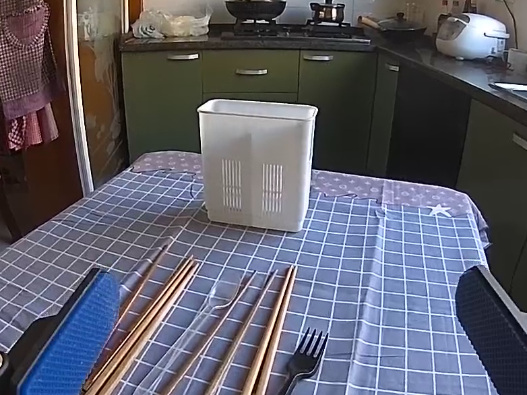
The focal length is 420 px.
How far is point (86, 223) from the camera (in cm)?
53.4
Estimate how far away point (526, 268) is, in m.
0.902
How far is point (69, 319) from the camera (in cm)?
8.0
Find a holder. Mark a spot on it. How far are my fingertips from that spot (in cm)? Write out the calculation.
Where the fingertips would meet: pixel (285, 274), depth ≈ 12.9 cm
Holder: pixel (257, 164), depth ≈ 50.7 cm
Forward = object depth - fingertip depth = 50.7 - 12.9 = 37.8 cm
Right of the fingertips ≈ -3.1 cm
Down from the fingertips ≈ -3.1 cm
Total distance = √(forward² + right² + down²) = √(37.8² + (-3.1)² + (-3.1)²) = 38.1 cm
